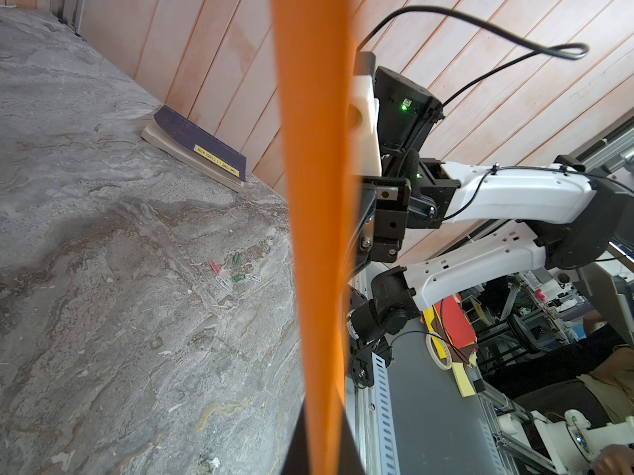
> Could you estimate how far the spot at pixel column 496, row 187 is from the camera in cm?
around 31.6 centimetres
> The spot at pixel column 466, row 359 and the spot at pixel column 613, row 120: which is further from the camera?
the spot at pixel column 466, row 359
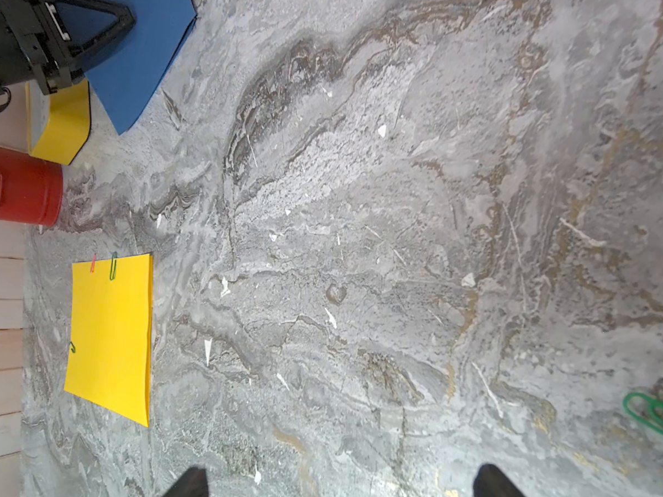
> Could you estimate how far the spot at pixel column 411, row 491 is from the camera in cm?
around 17.2 centimetres
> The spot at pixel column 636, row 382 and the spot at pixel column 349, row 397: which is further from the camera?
the spot at pixel column 349, row 397
